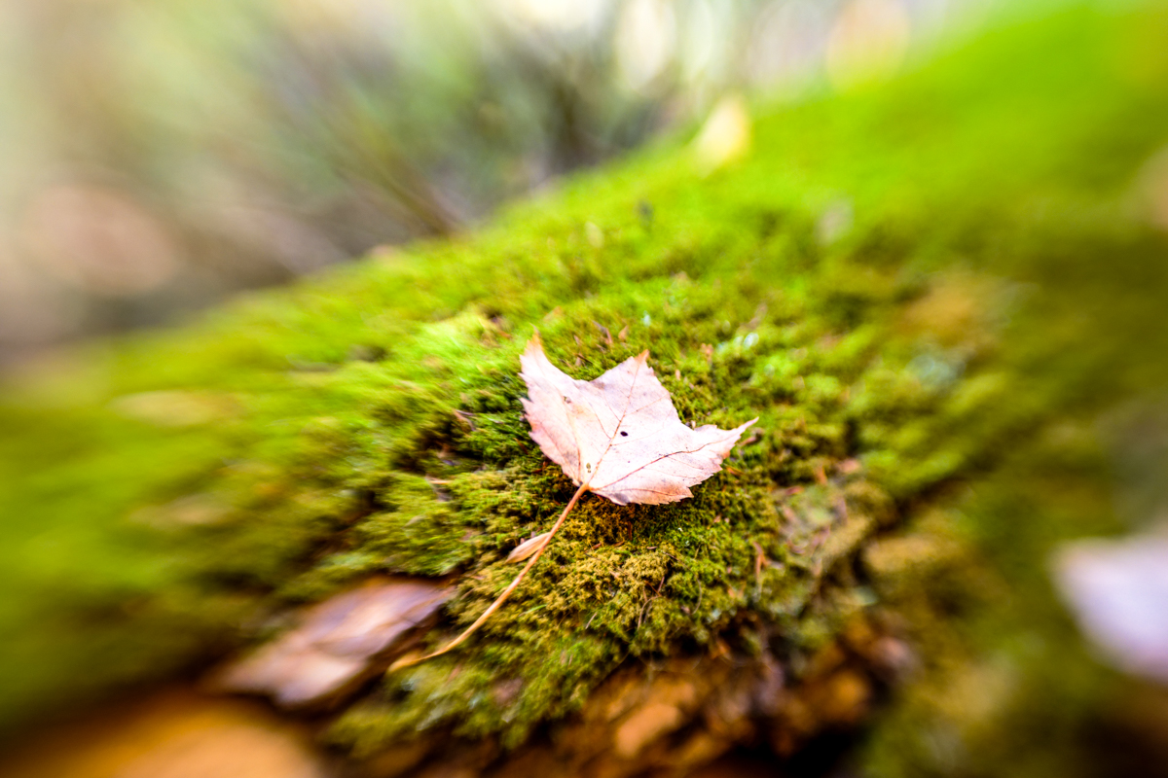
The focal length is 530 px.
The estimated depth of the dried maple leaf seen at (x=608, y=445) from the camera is 116 mm.
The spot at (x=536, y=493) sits 116 mm from the camera.
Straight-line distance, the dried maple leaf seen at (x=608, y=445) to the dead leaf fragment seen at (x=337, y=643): 67 mm.
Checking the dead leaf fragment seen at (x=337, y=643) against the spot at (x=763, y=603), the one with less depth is the dead leaf fragment seen at (x=337, y=643).
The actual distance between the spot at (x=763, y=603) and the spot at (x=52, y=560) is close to 150 mm.
